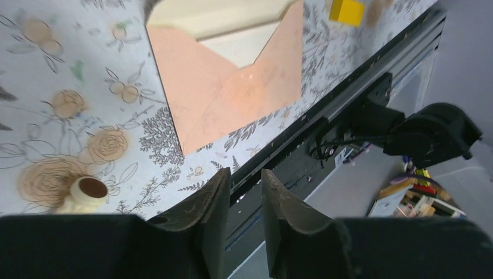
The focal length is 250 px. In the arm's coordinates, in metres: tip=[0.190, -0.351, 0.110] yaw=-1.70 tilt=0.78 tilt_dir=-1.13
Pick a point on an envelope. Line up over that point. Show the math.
Envelope: at (223, 92)
Spot straight below the gripper: (173, 123)
Offset right in the image ≈ 0.050 m
Offset up in the image ≈ 0.018 m
Image right, in the arm's axes = (cos(yaw), sin(yaw)) = (cos(-1.70), sin(-1.70)) = (-0.129, -0.992)
Image up, in the arm's axes = (-sin(yaw), cos(yaw)) = (0.992, -0.129)
Move = offset right * image right + offset up * image up = 0.050 * (-0.129, -0.992) + 0.018 * (0.992, -0.129) = (0.011, -0.052) m
New position = tip + move = (0.190, -0.351) + (0.011, -0.052) = (0.201, -0.403) m
Distance to move = sqrt(0.011^2 + (-0.052)^2) = 0.053 m
Lined up already (within 0.02 m)? 0.053 >= 0.02, so no
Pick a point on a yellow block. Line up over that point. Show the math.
Yellow block: at (348, 18)
Spot straight below the gripper: (173, 123)
Offset right in the image ≈ 0.222 m
Offset up in the image ≈ 0.078 m
Image right, in the arm's axes = (cos(yaw), sin(yaw)) = (cos(-1.70), sin(-1.70)) = (-0.129, -0.992)
Image up, in the arm's axes = (-sin(yaw), cos(yaw)) = (0.992, -0.129)
Move = offset right * image right + offset up * image up = 0.222 * (-0.129, -0.992) + 0.078 * (0.992, -0.129) = (0.049, -0.230) m
New position = tip + move = (0.190, -0.351) + (0.049, -0.230) = (0.239, -0.581) m
Distance to move = sqrt(0.049^2 + (-0.230)^2) = 0.235 m
Lined up already (within 0.02 m)? 0.235 >= 0.02, so no
